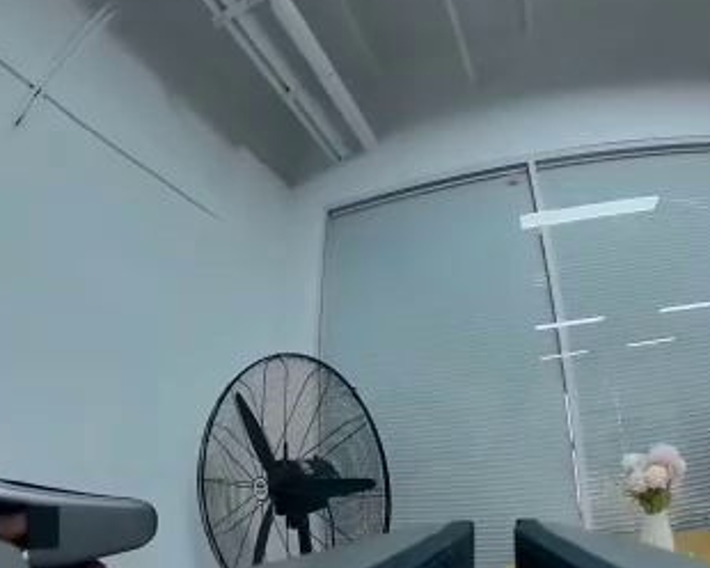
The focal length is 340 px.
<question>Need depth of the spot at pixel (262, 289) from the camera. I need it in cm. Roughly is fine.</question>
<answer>187 cm</answer>
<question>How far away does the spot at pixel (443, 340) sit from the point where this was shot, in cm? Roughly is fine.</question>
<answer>140 cm</answer>
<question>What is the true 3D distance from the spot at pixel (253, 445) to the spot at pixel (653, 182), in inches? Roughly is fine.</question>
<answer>76 in</answer>
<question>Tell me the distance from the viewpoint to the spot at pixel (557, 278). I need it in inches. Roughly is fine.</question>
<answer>49 in</answer>
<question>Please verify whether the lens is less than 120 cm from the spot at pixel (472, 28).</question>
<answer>No</answer>
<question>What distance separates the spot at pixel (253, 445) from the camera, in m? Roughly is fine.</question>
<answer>1.05 m</answer>
